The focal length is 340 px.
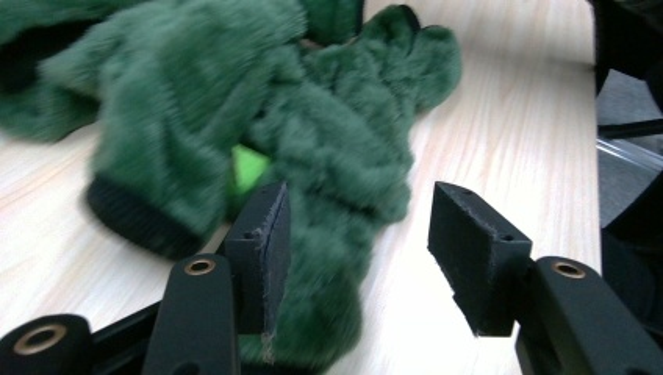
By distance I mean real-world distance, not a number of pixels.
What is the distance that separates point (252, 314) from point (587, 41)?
0.35m

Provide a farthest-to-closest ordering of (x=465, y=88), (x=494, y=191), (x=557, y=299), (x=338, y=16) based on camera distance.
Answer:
(x=465, y=88)
(x=494, y=191)
(x=338, y=16)
(x=557, y=299)

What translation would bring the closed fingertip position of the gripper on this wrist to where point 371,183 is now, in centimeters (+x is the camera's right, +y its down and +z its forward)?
(0.7, -0.9, 2.7)

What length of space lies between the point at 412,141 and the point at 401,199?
0.06 metres

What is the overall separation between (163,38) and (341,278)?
107mm

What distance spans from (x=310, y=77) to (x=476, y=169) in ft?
0.35

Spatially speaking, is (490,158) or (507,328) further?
(490,158)

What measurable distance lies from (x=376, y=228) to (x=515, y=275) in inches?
2.90

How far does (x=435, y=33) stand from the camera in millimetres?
211

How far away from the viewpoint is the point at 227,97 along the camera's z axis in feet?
0.44

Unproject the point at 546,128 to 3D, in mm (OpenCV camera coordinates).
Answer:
(142, -39, 222)

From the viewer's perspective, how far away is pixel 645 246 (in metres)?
0.36

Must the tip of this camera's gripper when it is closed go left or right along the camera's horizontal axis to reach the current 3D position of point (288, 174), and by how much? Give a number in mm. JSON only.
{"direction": "left", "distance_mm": 28}

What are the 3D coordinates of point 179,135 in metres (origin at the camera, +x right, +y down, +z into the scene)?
(-0.055, -0.019, 0.122)

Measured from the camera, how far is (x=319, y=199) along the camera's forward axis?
14.0 centimetres

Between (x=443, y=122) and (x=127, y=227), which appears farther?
(x=443, y=122)

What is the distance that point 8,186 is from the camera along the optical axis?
14.8 centimetres

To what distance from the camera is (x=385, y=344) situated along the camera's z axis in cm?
13.9

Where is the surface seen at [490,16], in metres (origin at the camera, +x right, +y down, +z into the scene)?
(0.134, -0.145, 0.285)

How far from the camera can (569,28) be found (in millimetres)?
294

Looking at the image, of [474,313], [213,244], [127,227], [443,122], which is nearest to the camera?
[474,313]

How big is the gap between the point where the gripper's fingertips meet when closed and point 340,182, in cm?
3.0

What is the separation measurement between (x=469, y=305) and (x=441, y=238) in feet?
0.07

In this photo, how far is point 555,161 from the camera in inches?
8.21

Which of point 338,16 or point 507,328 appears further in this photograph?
point 338,16

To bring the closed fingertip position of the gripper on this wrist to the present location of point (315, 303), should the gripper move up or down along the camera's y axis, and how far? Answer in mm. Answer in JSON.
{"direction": "down", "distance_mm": 32}

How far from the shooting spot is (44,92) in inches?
6.00
